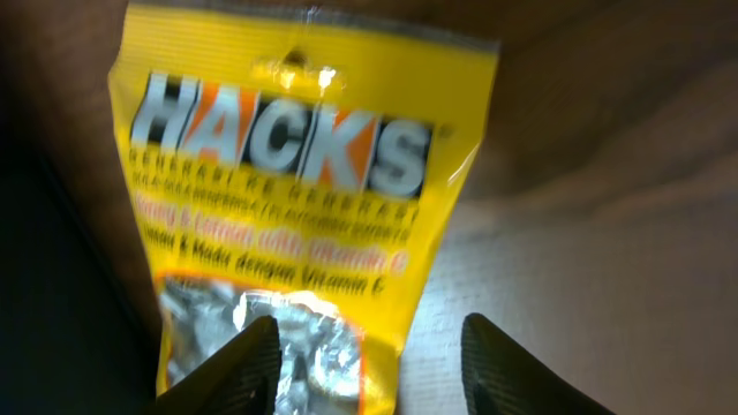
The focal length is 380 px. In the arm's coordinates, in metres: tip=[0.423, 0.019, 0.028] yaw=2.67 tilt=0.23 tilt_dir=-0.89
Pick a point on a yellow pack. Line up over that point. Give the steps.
Yellow pack: pixel (301, 114)
Going straight down, the gripper lands at: (376, 308)
Gap right in the picture ≈ -0.021 m
Gap up in the picture ≈ 0.054 m
Picture right, in the arm's axes = (cos(yaw), sin(yaw)) = (cos(2.67), sin(2.67)) = (-0.891, 0.454)
Picture up, in the arm's axes = (-sin(yaw), cos(yaw)) = (-0.454, -0.891)
Move = gap right * picture right + gap up * picture up = -0.021 * (-0.891, 0.454) + 0.054 * (-0.454, -0.891) = (-0.006, -0.058) m
Target = tip + move = (0.423, 0.019) + (-0.006, -0.058) = (0.417, -0.039) m
Length of the move = sqrt((-0.006)^2 + (-0.058)^2) = 0.058 m
Lined up before the move (within 0.02 m)? 0.058 >= 0.02, so no
